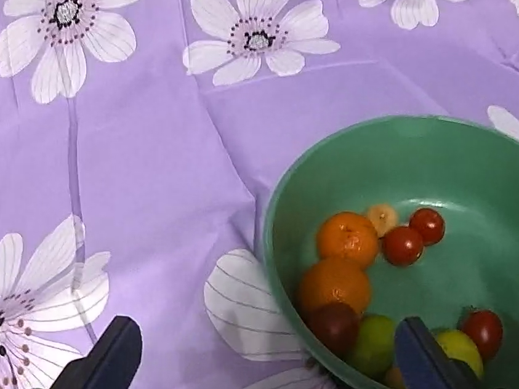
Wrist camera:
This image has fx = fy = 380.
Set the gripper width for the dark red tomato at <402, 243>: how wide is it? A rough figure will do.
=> Approx. 1 in
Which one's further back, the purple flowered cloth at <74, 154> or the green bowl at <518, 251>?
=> The purple flowered cloth
